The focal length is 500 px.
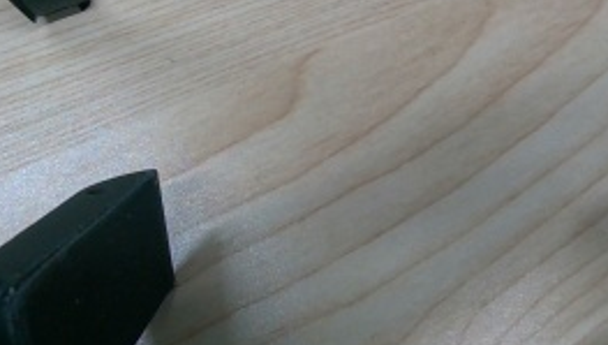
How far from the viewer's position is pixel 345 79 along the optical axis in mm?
123

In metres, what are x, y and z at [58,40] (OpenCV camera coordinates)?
(-0.061, -0.033, 0.137)

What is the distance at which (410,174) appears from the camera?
0.110 meters

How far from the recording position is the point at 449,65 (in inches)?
4.78

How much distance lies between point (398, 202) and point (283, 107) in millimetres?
36

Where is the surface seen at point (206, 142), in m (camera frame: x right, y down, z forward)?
(-0.022, -0.007, 0.119)

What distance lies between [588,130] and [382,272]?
0.059 m

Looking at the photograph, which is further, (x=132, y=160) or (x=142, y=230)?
(x=132, y=160)

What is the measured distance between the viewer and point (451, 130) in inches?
4.46

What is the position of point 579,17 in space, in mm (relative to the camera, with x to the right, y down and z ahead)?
(72, -41, 124)

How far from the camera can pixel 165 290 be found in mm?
99

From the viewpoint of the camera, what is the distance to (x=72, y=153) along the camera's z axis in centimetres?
12.1

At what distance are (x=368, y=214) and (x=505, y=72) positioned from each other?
50 mm

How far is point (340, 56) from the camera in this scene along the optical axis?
0.413 ft

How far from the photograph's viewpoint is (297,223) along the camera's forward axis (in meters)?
0.107

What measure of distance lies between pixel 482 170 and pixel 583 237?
0.026 meters

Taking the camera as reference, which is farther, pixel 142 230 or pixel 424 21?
pixel 424 21

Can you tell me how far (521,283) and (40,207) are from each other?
0.338 ft

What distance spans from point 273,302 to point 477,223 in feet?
0.148

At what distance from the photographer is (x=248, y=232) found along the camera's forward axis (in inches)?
4.24

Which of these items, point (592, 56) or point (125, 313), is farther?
point (592, 56)
